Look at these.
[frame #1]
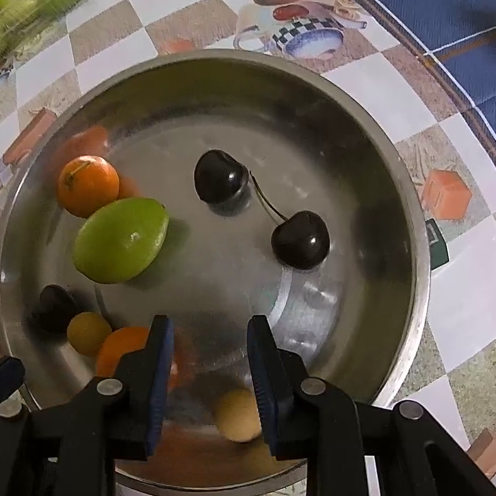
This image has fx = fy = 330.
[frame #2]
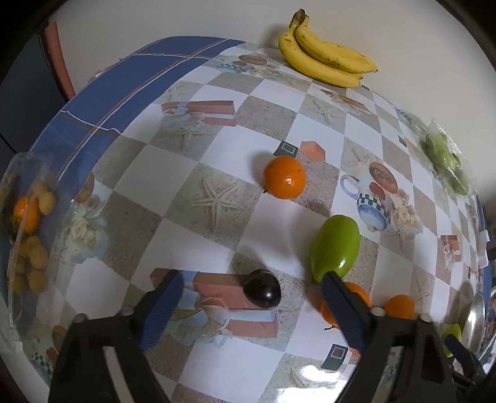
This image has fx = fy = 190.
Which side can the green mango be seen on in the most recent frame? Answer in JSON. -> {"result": "right"}
